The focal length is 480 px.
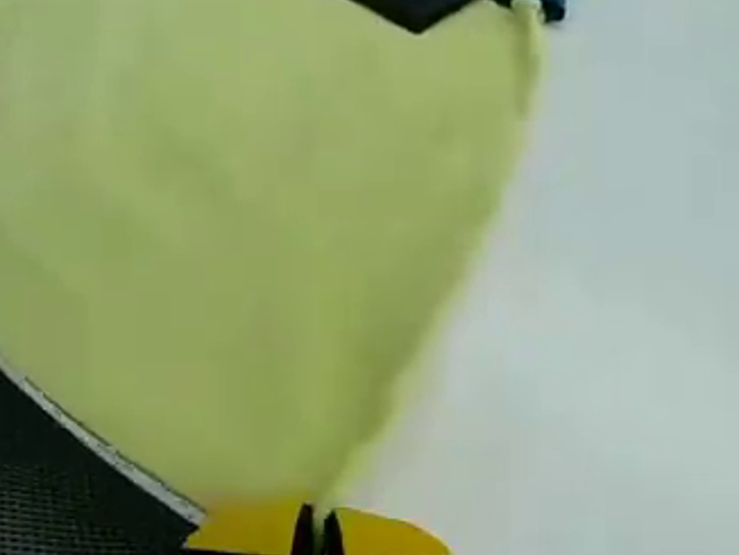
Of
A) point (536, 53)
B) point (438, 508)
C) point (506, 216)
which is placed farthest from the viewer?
point (536, 53)

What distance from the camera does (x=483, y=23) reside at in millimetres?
186

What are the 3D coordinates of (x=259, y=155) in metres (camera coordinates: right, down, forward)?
(-0.038, -0.044, 0.163)

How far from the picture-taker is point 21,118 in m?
0.175

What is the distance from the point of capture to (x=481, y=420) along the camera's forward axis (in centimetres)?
13.7

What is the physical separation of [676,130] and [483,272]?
12.1 cm

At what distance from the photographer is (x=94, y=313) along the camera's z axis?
5.74 inches

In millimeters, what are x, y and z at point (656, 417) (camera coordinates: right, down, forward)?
(99, 46, 137)

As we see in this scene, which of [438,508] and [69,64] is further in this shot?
[69,64]

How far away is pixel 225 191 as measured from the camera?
159 millimetres

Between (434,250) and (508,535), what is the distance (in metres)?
0.093

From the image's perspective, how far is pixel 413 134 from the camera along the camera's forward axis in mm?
166

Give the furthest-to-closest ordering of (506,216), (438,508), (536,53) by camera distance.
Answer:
(536,53)
(506,216)
(438,508)

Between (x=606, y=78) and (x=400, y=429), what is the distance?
0.557ft

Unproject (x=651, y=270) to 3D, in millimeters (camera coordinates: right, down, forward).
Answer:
(103, -3, 153)

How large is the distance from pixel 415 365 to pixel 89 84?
0.607 feet

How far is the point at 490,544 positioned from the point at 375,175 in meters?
0.125

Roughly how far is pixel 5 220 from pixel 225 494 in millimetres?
146

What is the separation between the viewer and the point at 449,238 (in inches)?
6.06

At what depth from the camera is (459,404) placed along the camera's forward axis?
0.139 meters

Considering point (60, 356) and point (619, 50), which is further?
point (619, 50)

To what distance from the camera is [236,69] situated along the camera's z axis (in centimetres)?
17.7

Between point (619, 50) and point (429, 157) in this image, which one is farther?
point (619, 50)
